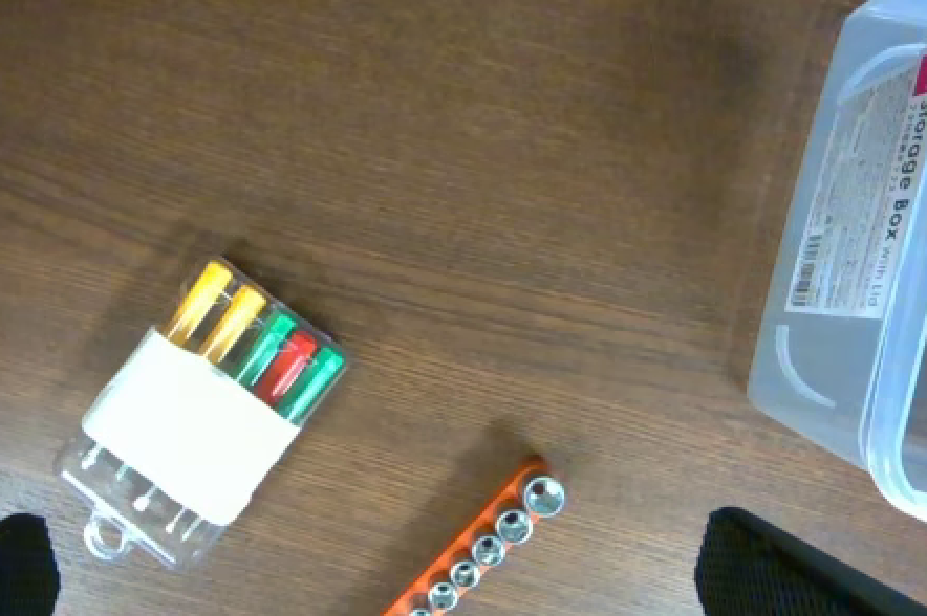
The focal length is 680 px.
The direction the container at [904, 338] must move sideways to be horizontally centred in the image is left.
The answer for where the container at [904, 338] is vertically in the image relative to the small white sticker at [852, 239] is down.
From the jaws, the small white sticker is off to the right as seen in the photo.
